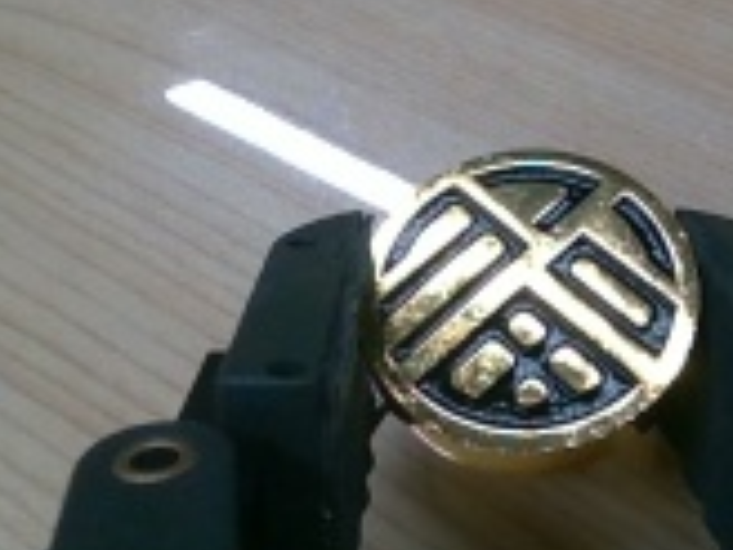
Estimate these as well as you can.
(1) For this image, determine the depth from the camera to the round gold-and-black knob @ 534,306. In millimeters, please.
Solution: 91 mm
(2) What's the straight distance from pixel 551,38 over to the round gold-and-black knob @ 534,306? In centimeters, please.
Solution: 6.6 cm
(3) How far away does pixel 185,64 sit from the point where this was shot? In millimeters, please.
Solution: 155 mm
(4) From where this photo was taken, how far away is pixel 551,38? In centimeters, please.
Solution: 14.3 cm
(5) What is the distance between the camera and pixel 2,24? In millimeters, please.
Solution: 168 mm
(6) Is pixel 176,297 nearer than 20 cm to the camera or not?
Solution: yes
